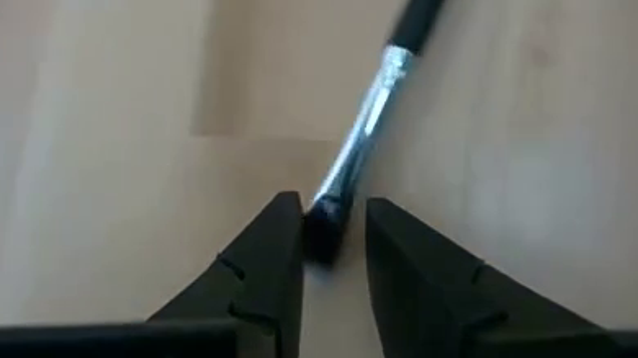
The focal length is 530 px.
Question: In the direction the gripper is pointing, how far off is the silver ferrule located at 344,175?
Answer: 0.9 centimetres.

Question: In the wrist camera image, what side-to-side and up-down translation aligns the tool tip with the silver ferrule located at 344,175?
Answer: Right: 0.1 centimetres, up: 0.5 centimetres.

